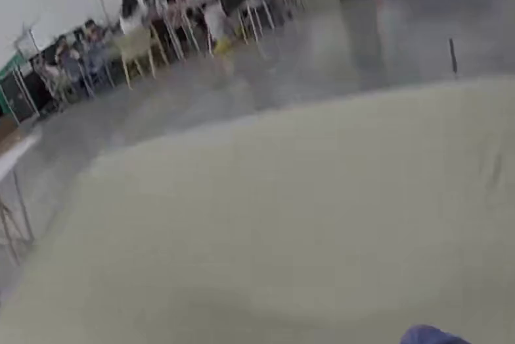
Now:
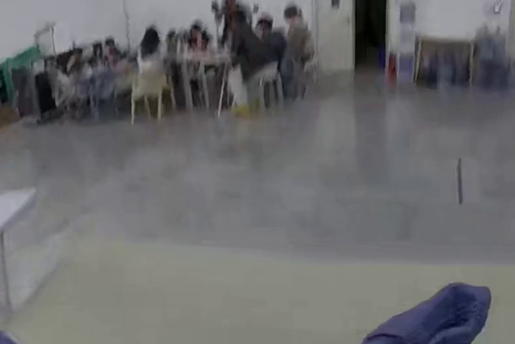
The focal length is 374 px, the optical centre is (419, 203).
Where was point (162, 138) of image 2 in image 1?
[159, 89]
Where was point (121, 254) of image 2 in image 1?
[129, 160]
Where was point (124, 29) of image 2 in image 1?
[100, 7]
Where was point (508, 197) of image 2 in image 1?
[504, 64]
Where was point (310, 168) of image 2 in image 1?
[306, 74]
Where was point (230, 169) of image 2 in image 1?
[230, 94]
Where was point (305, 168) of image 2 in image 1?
[301, 75]
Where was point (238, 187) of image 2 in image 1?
[239, 106]
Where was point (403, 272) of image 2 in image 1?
[389, 100]
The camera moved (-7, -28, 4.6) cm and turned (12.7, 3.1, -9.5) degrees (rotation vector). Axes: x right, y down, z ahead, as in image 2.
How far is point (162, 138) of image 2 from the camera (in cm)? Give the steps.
In image 1: (159, 89)
Lens distortion: too large to triangulate
Depth ≈ 368.0 cm
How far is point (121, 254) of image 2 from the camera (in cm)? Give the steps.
In image 1: (129, 160)
Lens distortion: too large to triangulate
Depth ≈ 105.2 cm
